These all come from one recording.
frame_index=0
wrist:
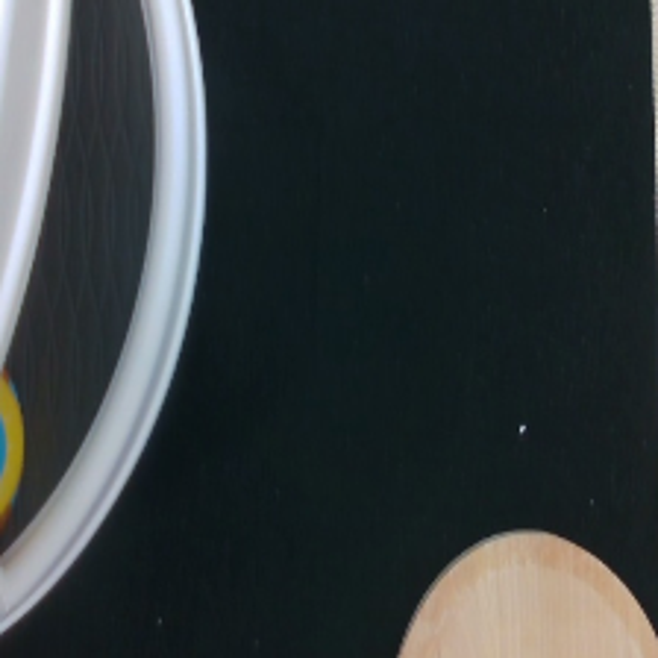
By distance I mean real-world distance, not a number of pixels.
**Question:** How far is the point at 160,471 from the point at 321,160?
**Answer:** 11.7 cm

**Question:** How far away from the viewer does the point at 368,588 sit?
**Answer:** 31.6 cm

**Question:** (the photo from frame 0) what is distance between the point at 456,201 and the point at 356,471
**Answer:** 9.2 cm

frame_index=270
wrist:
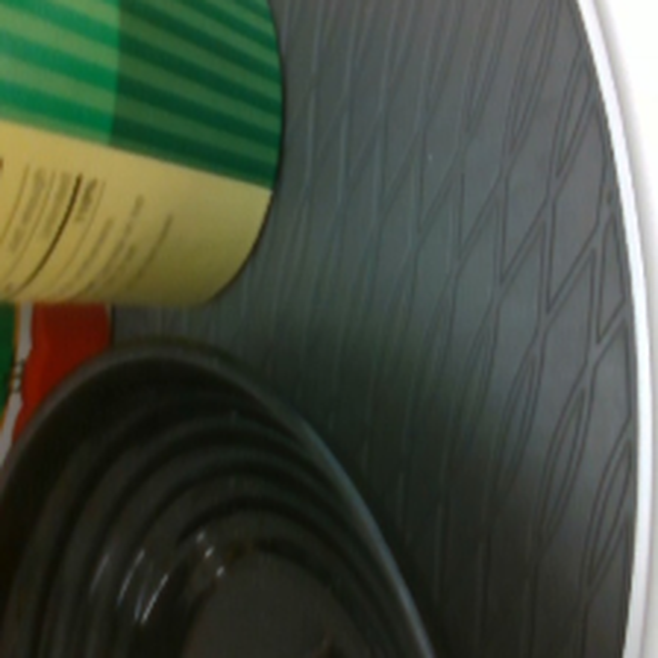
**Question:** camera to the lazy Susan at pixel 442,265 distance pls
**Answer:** 14.9 cm

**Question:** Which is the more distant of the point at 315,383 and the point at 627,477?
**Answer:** the point at 315,383

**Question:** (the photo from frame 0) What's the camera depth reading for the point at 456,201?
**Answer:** 32.2 cm

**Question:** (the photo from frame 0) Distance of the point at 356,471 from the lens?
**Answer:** 31.8 cm

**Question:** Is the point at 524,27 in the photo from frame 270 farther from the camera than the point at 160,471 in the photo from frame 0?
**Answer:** no

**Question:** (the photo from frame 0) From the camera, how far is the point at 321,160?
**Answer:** 32.3 cm

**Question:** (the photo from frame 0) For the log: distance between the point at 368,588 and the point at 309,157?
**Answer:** 13.0 cm

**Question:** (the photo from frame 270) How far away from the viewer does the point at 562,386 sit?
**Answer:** 13.7 cm

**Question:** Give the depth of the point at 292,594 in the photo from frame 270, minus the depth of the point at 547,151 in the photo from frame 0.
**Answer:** -16.2 cm

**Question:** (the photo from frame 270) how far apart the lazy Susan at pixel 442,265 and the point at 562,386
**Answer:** 2.9 cm

